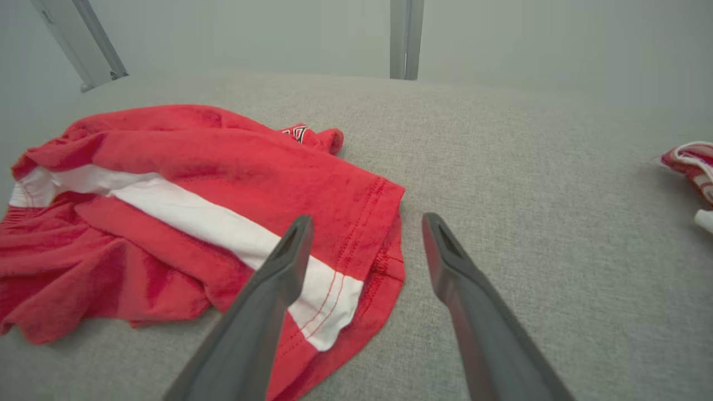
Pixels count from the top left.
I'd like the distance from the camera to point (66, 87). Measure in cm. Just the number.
80.4
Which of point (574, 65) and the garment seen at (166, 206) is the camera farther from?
point (574, 65)
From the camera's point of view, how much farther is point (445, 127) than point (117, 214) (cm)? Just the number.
10.0
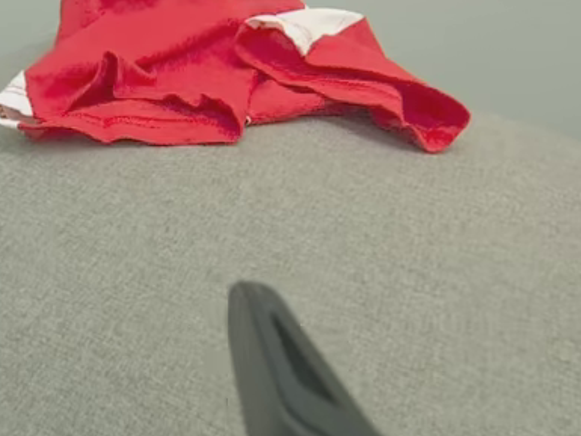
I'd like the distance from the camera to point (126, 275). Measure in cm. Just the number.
28.3
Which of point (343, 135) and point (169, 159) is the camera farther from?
point (343, 135)
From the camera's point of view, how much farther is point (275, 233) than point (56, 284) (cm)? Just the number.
6.4
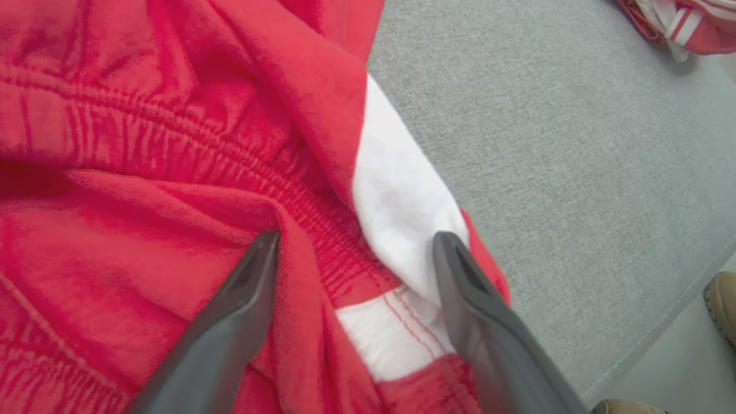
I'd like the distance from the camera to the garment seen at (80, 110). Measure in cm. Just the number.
8.8
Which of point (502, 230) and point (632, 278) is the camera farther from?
point (632, 278)
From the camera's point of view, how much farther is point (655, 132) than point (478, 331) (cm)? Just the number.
18.2
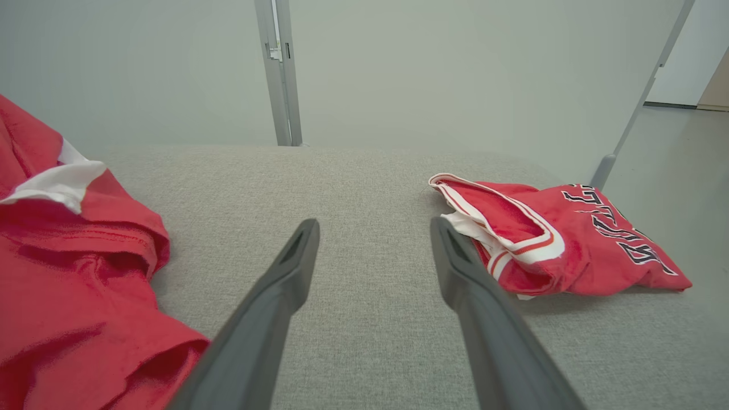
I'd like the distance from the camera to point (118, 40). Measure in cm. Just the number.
66.2
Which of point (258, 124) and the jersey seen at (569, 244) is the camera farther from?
point (258, 124)
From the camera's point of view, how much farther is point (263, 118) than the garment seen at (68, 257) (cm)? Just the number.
59.6
